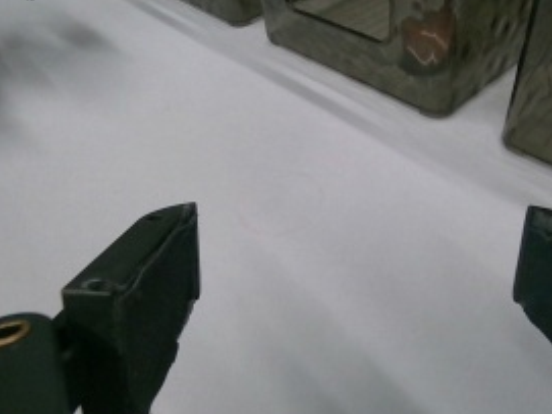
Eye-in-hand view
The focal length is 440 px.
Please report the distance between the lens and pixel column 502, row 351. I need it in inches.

5.4 inches

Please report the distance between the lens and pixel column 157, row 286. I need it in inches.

3.1 inches

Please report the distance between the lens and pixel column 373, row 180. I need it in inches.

7.8 inches

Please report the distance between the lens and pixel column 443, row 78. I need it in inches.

8.1 inches

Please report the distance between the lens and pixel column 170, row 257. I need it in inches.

3.3 inches

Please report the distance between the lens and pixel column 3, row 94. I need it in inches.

12.2 inches

